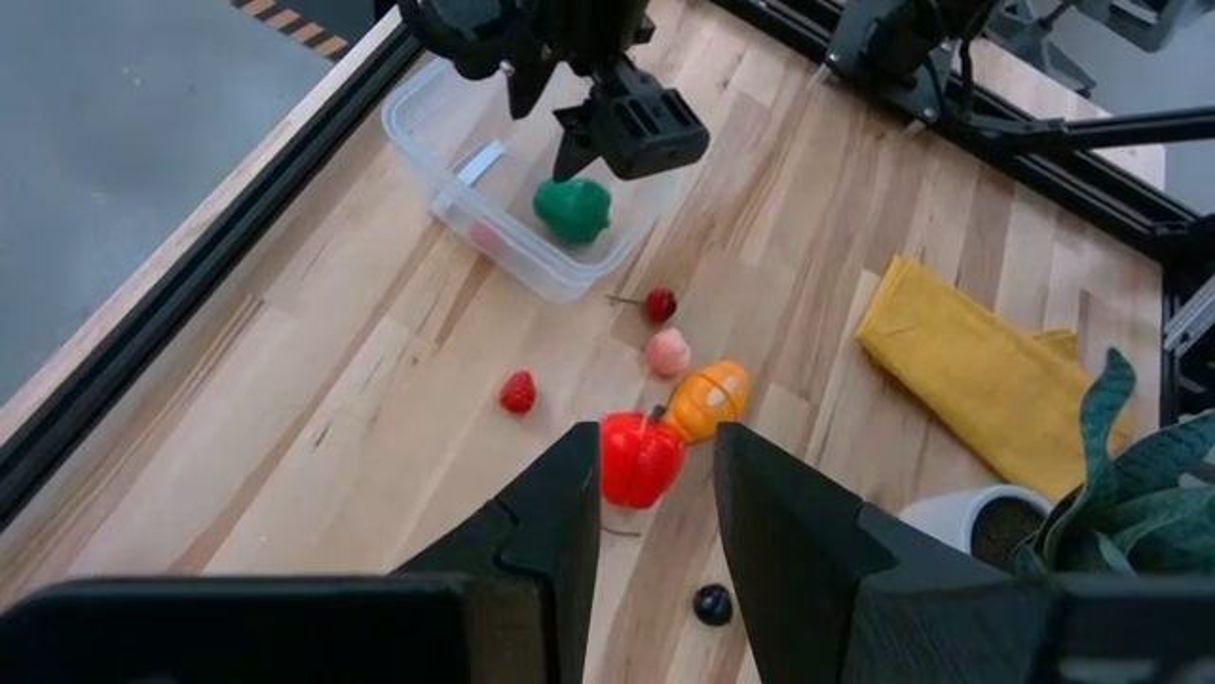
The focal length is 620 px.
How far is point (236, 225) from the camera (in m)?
0.39
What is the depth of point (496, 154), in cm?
47.3
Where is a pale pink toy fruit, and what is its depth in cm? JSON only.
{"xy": [669, 352], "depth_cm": 42.7}
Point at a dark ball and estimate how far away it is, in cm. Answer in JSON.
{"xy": [710, 601], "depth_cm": 37.9}
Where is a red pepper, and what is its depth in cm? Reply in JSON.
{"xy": [638, 439], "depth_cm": 37.3}
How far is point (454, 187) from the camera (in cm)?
37.4
